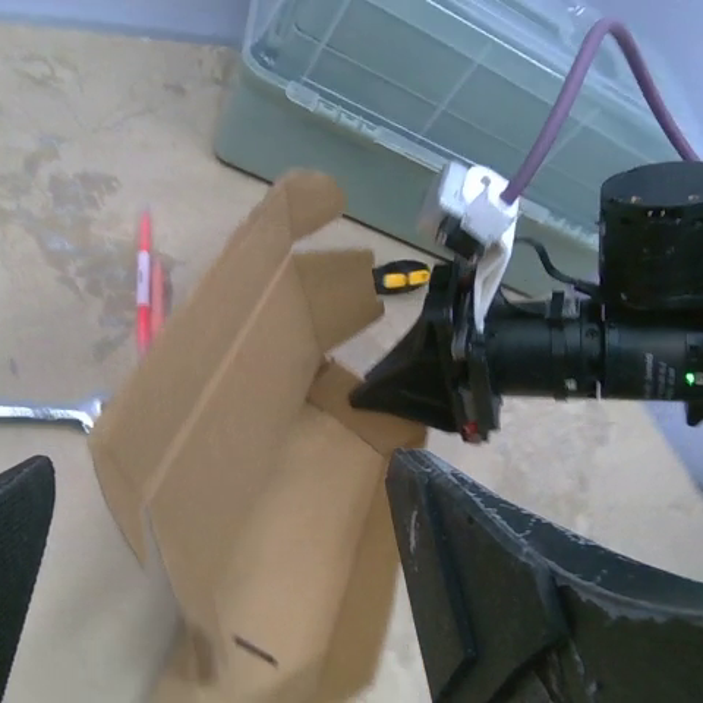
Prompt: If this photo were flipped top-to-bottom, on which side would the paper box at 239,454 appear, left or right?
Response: left

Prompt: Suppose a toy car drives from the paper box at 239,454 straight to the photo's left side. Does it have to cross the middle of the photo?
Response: no

